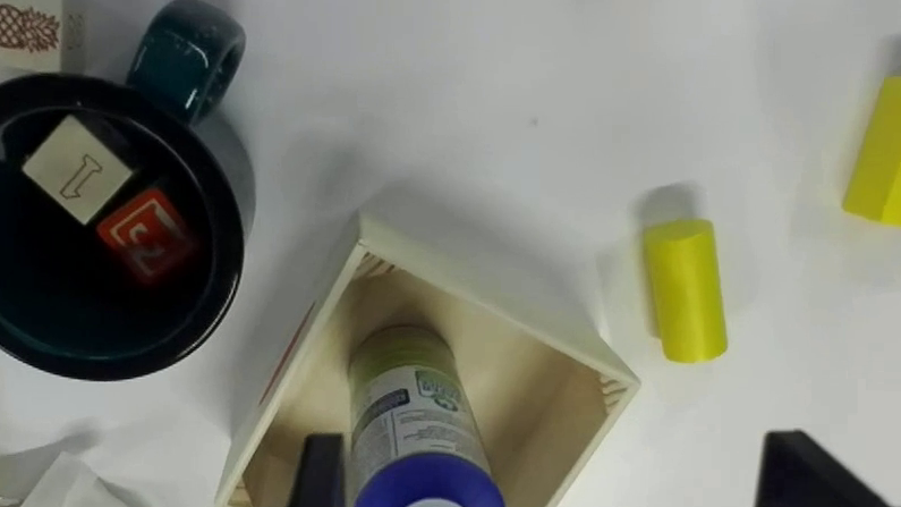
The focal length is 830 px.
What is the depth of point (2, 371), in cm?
39.0
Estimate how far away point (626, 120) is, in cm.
36.5
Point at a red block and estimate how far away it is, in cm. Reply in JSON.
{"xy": [147, 234], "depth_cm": 32.4}
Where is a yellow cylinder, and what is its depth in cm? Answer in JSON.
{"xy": [685, 292], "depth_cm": 37.3}
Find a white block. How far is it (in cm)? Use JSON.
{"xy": [77, 168], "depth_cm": 31.1}
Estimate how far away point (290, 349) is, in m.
0.375
